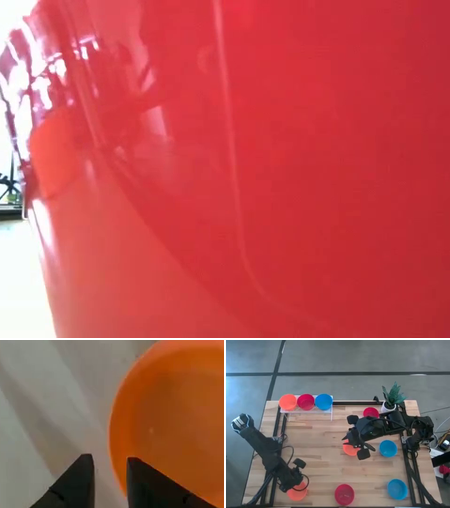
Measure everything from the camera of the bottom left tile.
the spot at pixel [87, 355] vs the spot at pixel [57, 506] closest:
the spot at pixel [57, 506]
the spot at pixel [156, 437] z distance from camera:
18.2 cm
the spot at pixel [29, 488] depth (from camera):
19.0 cm
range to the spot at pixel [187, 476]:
18.1 cm
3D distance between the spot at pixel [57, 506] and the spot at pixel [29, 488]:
13.4 cm
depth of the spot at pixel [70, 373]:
19.2 cm
